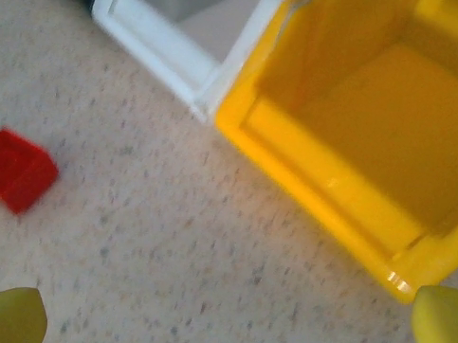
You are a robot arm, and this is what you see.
In the comparison of the yellow bin at pixel column 375, row 99 and the white bin at pixel column 189, row 4, the gripper's nearest is the yellow bin.
Along the tool axis, the red lego at pixel column 16, row 170 sits beyond the tool tip by 9.3 centimetres.
For the fingers to line up with the red lego at pixel column 16, row 170, the hand should shift 10.2 centimetres left.
